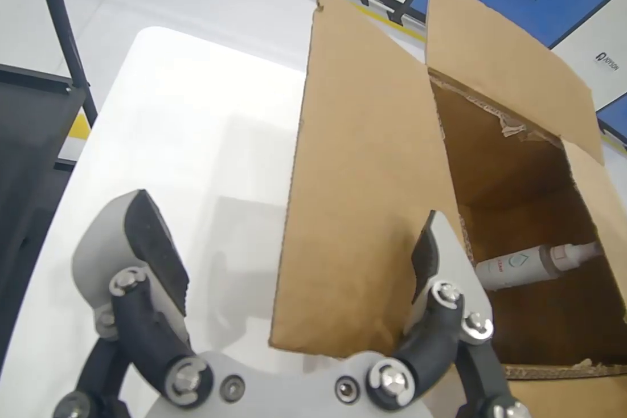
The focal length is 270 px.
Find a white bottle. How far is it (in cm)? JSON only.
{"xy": [527, 263], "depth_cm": 28.6}
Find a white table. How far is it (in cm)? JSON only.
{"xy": [169, 125], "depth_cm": 30.1}
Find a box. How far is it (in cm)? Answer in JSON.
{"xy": [368, 153], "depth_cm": 14.4}
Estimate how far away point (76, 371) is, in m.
0.186
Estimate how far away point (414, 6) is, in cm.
207.1
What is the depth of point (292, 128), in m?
0.363
